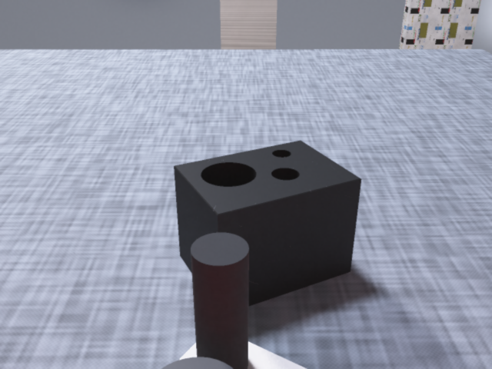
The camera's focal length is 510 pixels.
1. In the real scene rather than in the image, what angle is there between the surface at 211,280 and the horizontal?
90 deg.
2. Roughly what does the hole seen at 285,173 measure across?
1.7 centimetres.
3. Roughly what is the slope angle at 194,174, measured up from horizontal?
0 deg.
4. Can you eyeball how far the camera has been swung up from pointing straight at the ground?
63 deg.
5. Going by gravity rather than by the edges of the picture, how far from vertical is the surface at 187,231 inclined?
0 deg.
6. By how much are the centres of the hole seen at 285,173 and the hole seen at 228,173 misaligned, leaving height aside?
3.3 centimetres.
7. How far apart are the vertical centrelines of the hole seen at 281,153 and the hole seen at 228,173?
4.5 centimetres.
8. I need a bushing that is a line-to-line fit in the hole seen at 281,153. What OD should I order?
1.2 centimetres.
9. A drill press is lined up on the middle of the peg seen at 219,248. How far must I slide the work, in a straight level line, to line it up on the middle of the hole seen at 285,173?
10.3 centimetres.
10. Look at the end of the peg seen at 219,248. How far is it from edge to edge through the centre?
2.4 centimetres.
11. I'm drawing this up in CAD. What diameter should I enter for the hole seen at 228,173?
3.3 centimetres.
